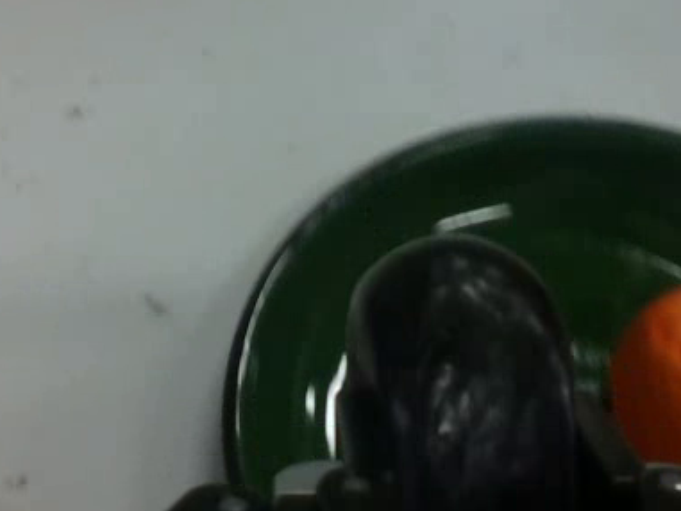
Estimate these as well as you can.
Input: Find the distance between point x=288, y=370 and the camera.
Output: 14.4 in
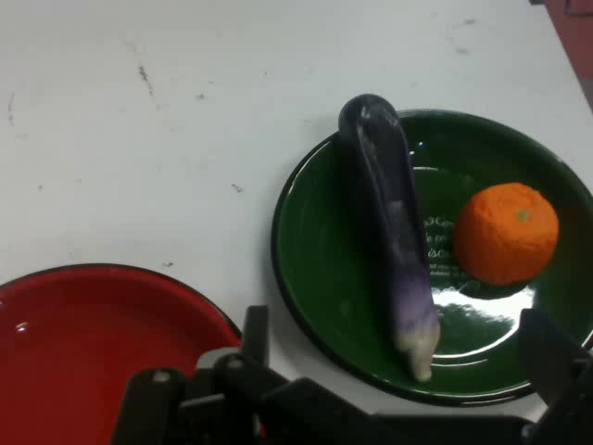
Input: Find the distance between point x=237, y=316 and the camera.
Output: 15.0 in
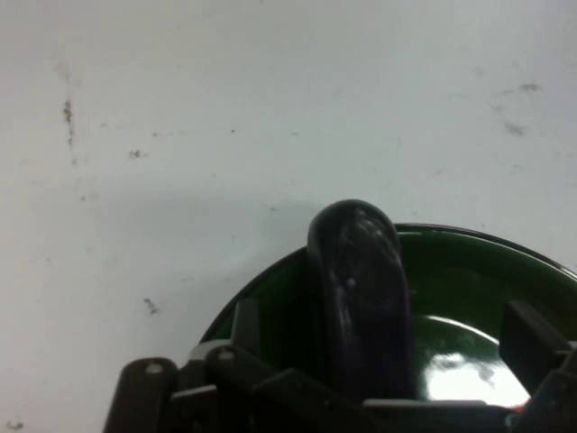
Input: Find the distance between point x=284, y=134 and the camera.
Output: 13.5 in
